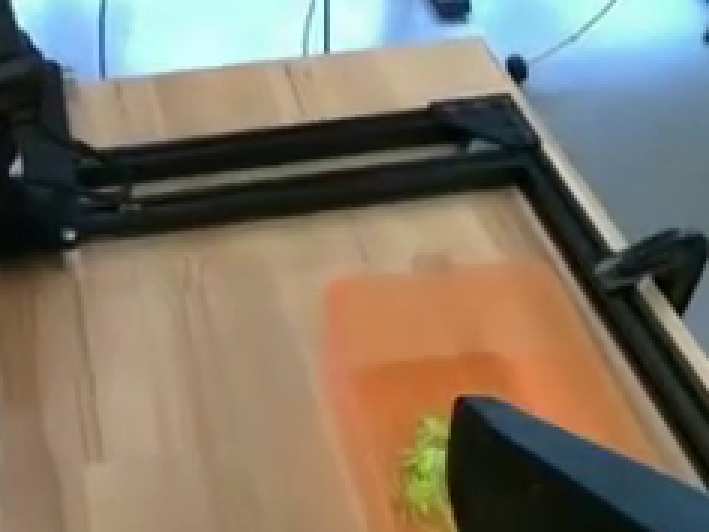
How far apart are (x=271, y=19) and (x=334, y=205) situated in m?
1.886

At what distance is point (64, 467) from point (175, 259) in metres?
0.169

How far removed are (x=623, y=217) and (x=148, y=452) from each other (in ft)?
5.382

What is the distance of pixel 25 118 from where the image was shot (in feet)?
1.843

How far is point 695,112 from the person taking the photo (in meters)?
2.314

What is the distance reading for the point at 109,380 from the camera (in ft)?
1.821

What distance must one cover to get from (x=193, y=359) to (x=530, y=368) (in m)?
0.193

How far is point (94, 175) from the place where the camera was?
0.657 meters

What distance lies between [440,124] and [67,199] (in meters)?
0.271

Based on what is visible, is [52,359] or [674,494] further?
[52,359]

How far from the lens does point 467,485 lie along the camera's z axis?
4.14 inches

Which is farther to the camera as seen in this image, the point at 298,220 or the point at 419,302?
the point at 298,220

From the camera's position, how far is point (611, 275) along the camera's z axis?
2.028ft

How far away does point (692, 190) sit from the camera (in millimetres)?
2114

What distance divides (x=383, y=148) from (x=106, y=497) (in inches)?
13.17

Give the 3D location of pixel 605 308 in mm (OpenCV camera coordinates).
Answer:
(143, 25, 622)

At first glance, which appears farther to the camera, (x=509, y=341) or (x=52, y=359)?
(x=509, y=341)

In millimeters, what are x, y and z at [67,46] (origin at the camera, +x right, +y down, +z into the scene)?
(-699, -538, 2294)

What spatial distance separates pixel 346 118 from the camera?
726 mm

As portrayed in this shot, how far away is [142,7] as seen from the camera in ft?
8.032

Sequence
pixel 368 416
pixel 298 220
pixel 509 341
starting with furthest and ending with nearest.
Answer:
pixel 298 220
pixel 509 341
pixel 368 416

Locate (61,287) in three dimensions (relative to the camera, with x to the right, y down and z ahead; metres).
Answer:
(-0.188, 0.013, 0.603)

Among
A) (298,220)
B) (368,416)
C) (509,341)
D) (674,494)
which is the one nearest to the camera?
(674,494)
